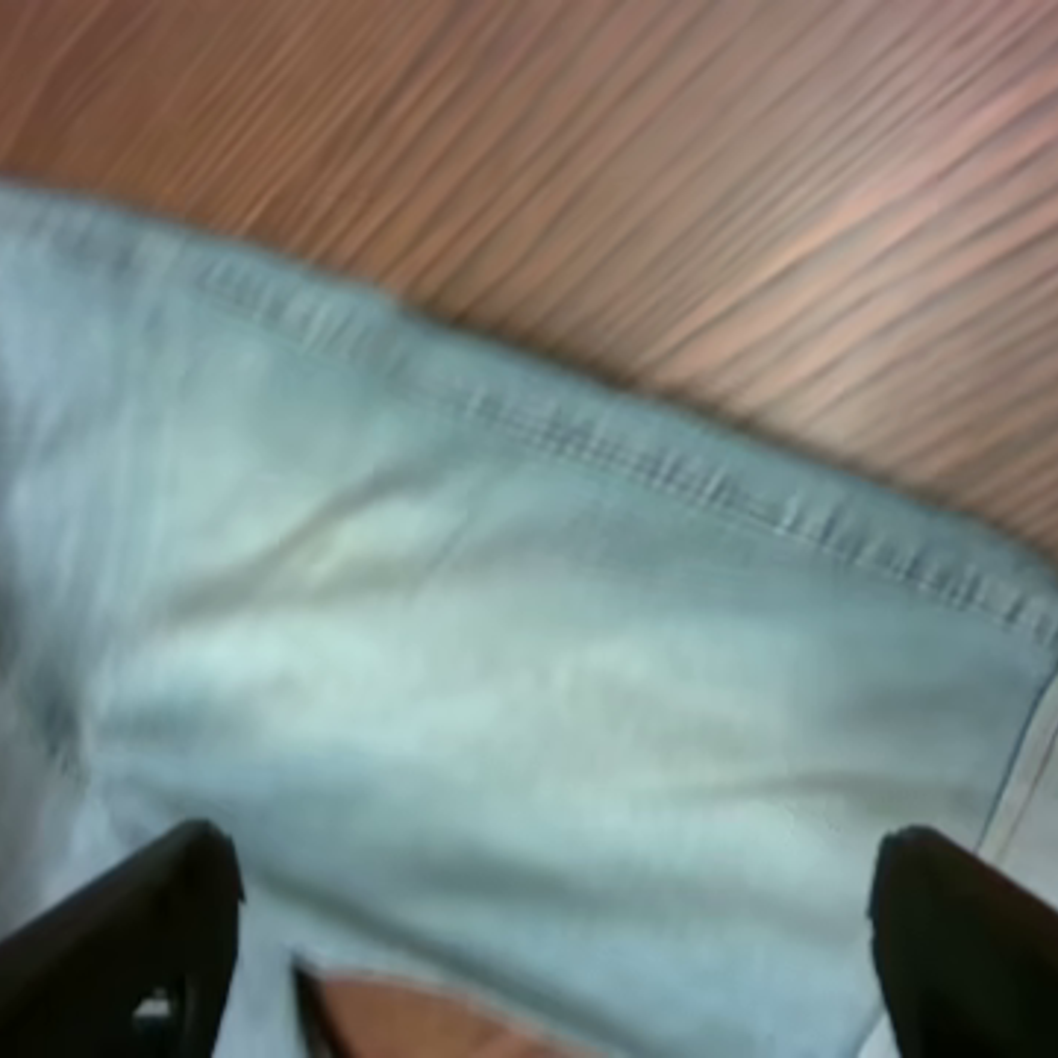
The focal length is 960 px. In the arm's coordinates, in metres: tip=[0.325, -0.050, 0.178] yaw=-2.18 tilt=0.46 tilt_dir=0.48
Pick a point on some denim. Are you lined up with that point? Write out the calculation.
Denim: pixel (277, 571)
Spot straight below the gripper: (833, 516)
Gap right in the image ≈ -0.197 m
Gap up in the image ≈ -0.040 m
Image right, in the arm's axes = (cos(yaw), sin(yaw)) = (cos(-2.18), sin(-2.18)) = (-0.572, -0.820)
Image up, in the arm's axes = (-sin(yaw), cos(yaw)) = (0.820, -0.572)
Move = gap right * image right + gap up * image up = -0.197 * (-0.572, -0.820) + (-0.040) * (0.820, -0.572) = (0.080, 0.184) m
Goal = tip + move = (0.325, -0.050) + (0.080, 0.184) = (0.405, 0.134) m
Length of the move = sqrt(0.080^2 + 0.184^2) = 0.201 m
Lined up (within 0.02 m)? 0.201 >= 0.02, so no
